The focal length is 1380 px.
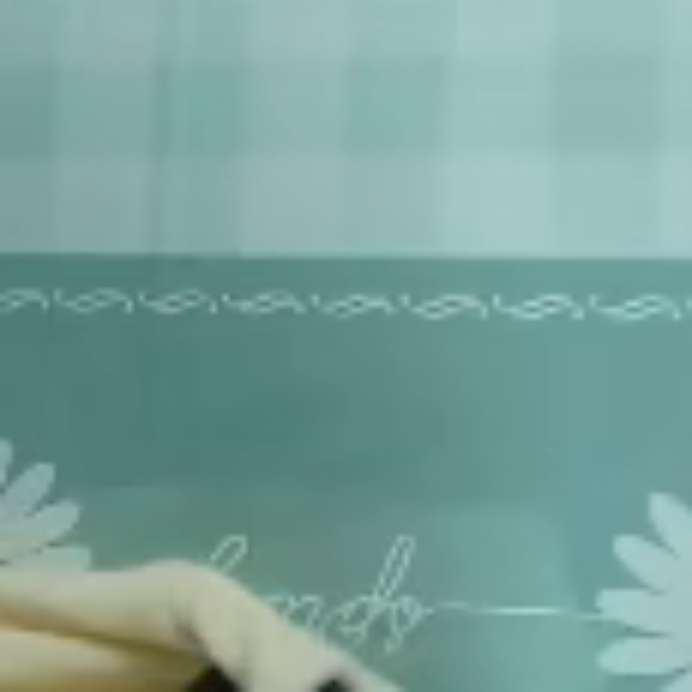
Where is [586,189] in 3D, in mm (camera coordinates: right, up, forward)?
(94, 61, 555)

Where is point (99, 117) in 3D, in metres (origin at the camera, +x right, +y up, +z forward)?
(-0.104, 0.096, 0.581)

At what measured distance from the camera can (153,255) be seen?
569 mm

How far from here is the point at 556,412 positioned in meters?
0.540

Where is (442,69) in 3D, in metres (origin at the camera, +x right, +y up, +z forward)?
(0.039, 0.112, 0.570)

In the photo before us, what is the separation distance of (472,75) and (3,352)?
8.80 inches

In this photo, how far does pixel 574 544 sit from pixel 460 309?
10.2 centimetres

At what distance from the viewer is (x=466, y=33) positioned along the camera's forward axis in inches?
22.50

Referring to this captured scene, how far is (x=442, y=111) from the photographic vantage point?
0.567m

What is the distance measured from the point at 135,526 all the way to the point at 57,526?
3.3cm

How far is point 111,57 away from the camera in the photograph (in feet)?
1.919

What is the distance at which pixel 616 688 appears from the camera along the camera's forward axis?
20.11 inches

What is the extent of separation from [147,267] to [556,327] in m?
0.167

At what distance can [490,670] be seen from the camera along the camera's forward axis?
52.5 centimetres

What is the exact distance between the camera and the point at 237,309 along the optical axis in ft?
1.843

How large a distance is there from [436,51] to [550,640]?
24.0 cm

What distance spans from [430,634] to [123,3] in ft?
0.962

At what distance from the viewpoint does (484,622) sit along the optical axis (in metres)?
0.528
